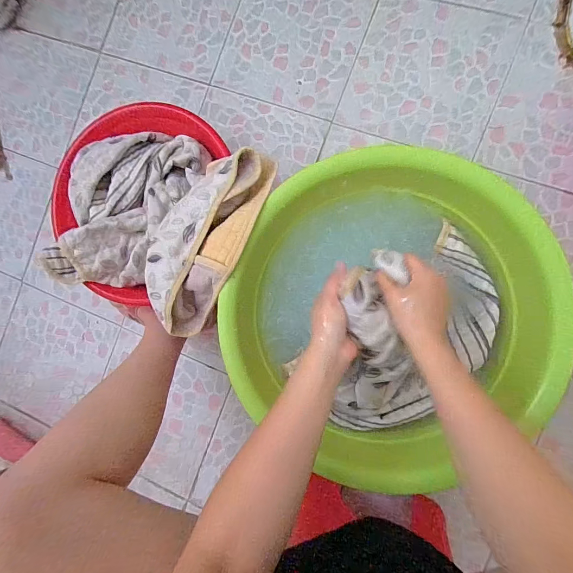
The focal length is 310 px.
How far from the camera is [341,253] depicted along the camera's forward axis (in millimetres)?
535

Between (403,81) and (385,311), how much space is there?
524 mm

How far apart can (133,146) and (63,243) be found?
0.220 m

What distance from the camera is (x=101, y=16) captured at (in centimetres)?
73.6

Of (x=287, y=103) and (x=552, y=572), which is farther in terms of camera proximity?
(x=287, y=103)

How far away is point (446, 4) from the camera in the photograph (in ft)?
2.003

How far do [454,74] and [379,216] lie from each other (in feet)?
1.204

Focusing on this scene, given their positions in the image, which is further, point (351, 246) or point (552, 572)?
point (351, 246)

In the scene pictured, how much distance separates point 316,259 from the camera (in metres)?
0.545

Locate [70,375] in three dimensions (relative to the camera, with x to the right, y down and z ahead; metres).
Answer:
(-0.511, 0.210, 0.730)

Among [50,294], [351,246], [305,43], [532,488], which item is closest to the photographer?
[532,488]

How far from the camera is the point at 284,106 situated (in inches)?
26.49

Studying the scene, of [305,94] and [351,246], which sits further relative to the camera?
[305,94]

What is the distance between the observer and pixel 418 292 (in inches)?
14.84

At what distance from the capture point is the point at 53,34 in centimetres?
75.4

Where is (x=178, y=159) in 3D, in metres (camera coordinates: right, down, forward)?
(-0.187, -0.220, 0.535)

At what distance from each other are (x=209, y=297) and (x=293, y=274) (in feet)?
0.498

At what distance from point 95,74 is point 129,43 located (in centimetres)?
10.9

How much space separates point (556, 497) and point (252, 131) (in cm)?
73.6

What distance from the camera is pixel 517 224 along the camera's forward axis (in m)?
0.429

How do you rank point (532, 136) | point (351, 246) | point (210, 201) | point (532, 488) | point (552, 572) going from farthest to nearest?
1. point (532, 136)
2. point (351, 246)
3. point (210, 201)
4. point (532, 488)
5. point (552, 572)

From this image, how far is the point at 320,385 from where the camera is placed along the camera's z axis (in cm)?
35.8

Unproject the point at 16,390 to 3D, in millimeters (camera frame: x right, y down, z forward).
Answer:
(-652, 252, 744)
